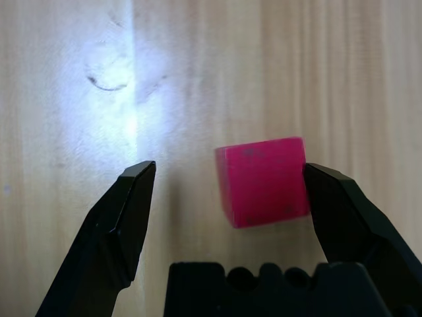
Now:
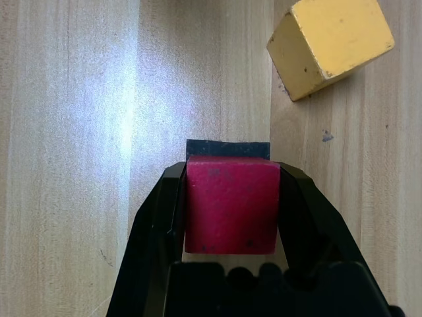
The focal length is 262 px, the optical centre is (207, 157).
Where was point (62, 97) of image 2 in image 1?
out of view
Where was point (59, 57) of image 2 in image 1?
out of view
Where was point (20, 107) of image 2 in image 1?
out of view
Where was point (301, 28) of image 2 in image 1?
out of view
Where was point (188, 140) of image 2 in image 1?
out of view
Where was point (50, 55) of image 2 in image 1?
out of view
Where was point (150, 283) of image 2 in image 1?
on the gripper
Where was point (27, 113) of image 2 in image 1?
out of view
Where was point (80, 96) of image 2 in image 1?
out of view
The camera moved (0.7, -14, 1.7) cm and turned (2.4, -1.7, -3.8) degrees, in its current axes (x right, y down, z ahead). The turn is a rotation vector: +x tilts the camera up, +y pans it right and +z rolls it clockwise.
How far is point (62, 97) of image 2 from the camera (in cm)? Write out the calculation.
Match in image 1: out of view, so can't triangulate
Estimated depth ≈ 14.9 cm
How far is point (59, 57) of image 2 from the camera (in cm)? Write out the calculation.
Match in image 1: out of view, so can't triangulate
Estimated depth ≈ 15.0 cm
